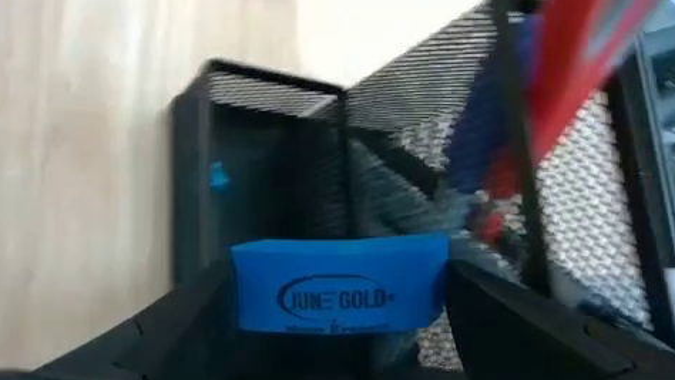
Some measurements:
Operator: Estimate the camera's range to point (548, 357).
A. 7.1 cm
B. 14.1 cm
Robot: A. 7.1 cm
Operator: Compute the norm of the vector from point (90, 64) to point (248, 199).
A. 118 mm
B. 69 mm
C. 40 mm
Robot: B. 69 mm
